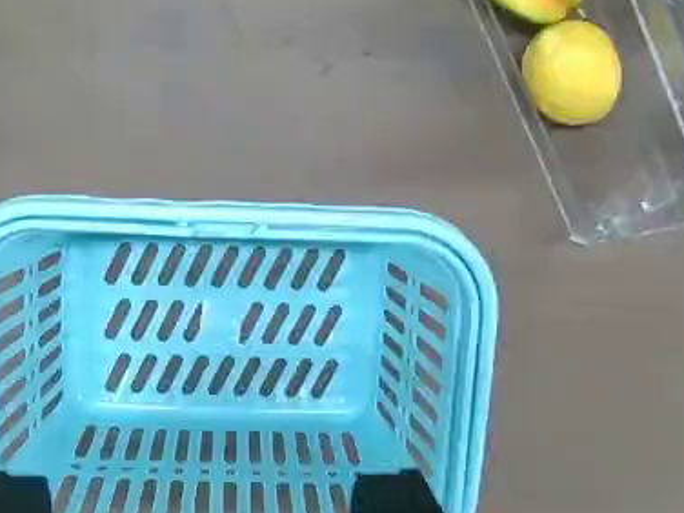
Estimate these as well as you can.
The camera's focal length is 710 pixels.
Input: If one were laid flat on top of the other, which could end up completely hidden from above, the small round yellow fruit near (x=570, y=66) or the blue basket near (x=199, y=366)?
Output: the small round yellow fruit
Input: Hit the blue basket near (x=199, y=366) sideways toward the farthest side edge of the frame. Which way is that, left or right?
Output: right
